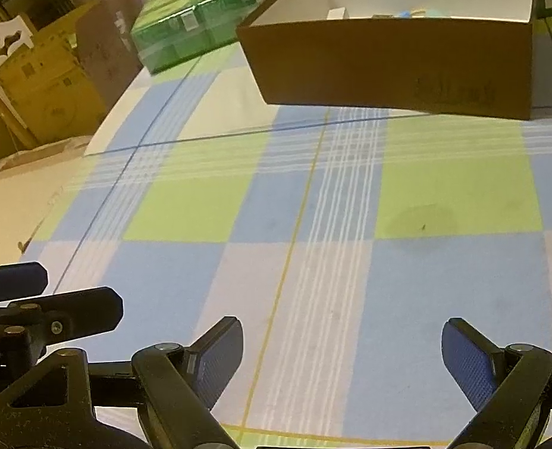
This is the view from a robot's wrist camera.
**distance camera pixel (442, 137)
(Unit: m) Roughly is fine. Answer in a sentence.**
Pixel (442, 137) lies at roughly 0.43 m from the camera.

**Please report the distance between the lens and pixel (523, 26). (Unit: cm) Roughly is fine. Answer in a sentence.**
The camera is separated from pixel (523, 26) by 33 cm.

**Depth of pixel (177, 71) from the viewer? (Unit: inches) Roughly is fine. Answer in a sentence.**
In camera coordinates, pixel (177, 71) has a depth of 30 in.

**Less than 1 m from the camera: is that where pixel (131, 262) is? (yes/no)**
yes

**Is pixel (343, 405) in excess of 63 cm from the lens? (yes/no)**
no

